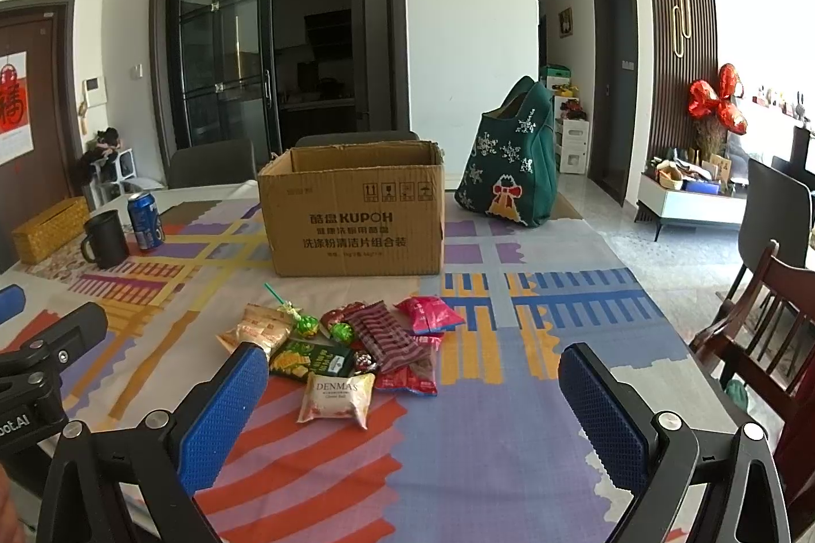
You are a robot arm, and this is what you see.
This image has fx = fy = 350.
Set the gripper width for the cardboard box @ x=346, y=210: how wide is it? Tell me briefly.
229 mm or so.

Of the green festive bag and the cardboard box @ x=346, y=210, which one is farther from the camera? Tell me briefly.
The green festive bag, by depth.

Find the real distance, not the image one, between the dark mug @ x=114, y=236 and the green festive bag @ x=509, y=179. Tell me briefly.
Approximately 748 mm.

